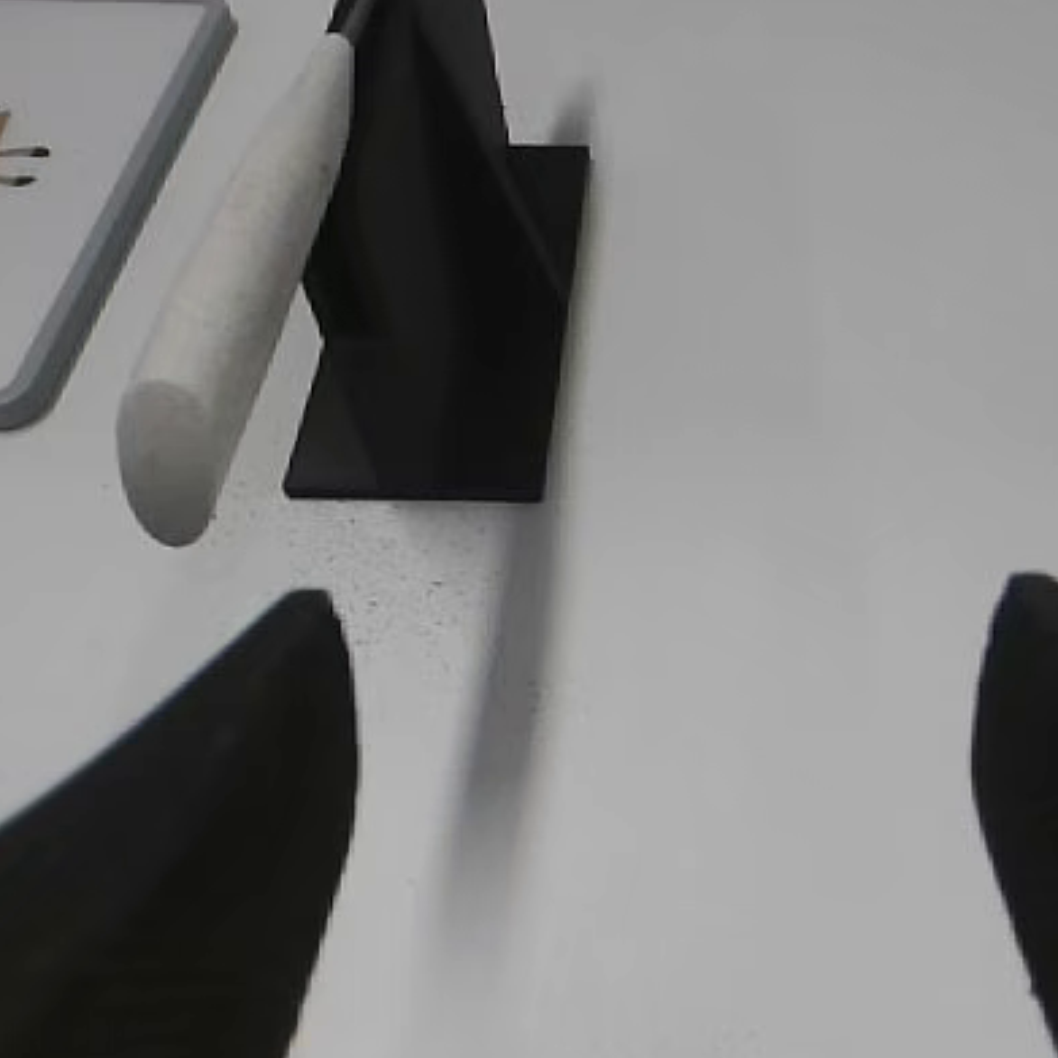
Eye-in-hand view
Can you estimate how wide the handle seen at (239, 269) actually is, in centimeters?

2.1

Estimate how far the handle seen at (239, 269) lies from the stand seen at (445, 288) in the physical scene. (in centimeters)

13.9

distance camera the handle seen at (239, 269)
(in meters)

0.252

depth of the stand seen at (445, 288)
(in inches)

15.4

